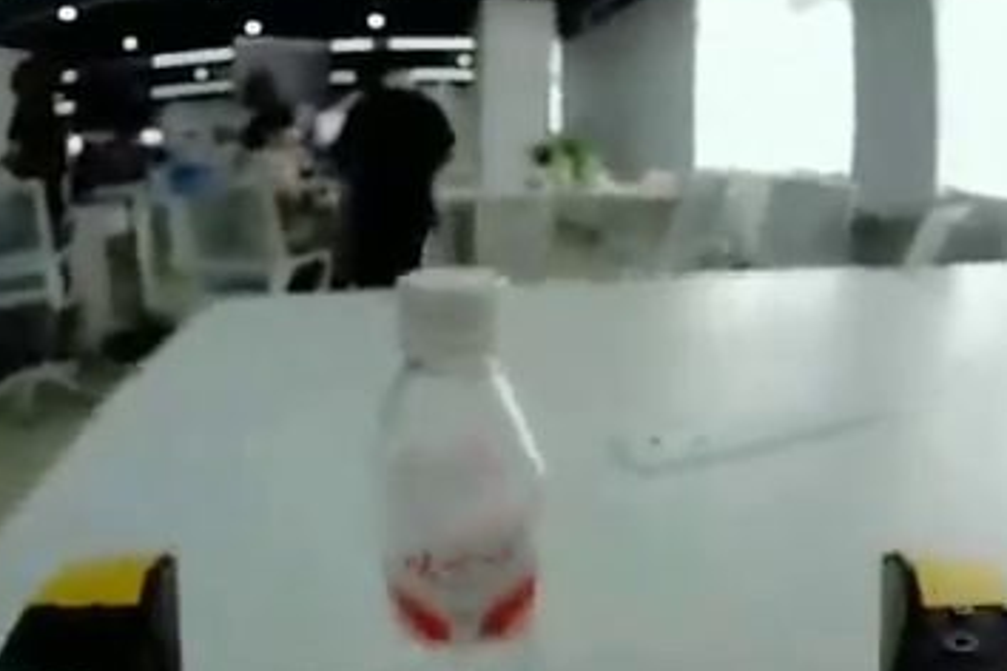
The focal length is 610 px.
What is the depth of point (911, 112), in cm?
243.8
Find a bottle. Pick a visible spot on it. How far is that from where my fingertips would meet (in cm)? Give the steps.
Where the fingertips would meet: at (513, 537), depth ≈ 12.4 cm
Bottle: at (459, 456), depth ≈ 16.4 cm
Ahead = object depth - fingertip depth = 16.4 - 12.4 = 4.0 cm
Right of the fingertips ≈ -1.6 cm
Down from the fingertips ≈ -0.8 cm
Straight-line distance = sqrt(ahead^2 + right^2 + down^2) = sqrt(4.0^2 + (-1.6)^2 + (-0.8)^2) = 4.4 cm
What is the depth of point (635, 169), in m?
5.38
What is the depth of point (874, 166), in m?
2.75
